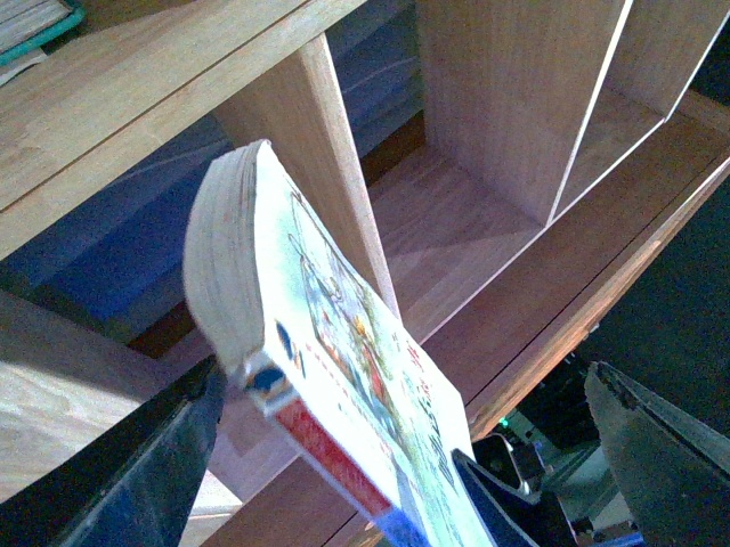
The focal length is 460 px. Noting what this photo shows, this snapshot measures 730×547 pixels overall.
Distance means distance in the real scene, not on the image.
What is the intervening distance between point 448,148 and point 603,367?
2.564 ft

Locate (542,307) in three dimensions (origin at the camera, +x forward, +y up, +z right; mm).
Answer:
(864, -53, 339)

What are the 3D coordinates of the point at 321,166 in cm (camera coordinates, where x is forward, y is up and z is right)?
(33.0, 8.1, -3.1)

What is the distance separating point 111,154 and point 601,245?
35.52 inches

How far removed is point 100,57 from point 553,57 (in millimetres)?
490

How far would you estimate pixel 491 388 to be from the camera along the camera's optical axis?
2.727ft

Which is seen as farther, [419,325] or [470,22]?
[419,325]

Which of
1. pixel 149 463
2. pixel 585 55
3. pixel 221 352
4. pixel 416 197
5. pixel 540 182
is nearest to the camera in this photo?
pixel 149 463

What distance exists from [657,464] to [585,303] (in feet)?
2.814

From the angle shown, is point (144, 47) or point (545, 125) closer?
point (144, 47)

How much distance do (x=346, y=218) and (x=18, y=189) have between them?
234mm

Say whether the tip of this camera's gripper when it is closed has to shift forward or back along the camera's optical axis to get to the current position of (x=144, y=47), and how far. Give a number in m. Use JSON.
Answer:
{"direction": "forward", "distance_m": 0.079}

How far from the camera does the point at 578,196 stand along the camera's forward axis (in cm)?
77.8

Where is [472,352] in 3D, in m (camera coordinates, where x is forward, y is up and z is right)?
(0.856, -0.139, 0.205)

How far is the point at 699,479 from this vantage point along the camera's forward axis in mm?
73

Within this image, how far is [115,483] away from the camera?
0.210ft

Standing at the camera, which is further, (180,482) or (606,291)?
(606,291)

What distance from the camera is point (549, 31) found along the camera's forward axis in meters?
0.494

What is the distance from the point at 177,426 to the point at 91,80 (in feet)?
0.528

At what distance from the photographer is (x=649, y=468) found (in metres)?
0.083

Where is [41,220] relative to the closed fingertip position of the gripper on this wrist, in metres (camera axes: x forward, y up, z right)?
(0.088, 0.046, -0.145)

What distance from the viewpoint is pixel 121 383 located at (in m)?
0.622

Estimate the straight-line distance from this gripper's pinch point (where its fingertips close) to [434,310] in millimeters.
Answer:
664

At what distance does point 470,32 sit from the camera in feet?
1.914

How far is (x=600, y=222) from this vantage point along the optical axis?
0.904 meters

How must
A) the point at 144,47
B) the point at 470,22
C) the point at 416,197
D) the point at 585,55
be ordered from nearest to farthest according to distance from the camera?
the point at 144,47
the point at 585,55
the point at 470,22
the point at 416,197

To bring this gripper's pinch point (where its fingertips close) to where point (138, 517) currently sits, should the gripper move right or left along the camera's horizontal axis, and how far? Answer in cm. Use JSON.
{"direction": "left", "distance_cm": 4.4}
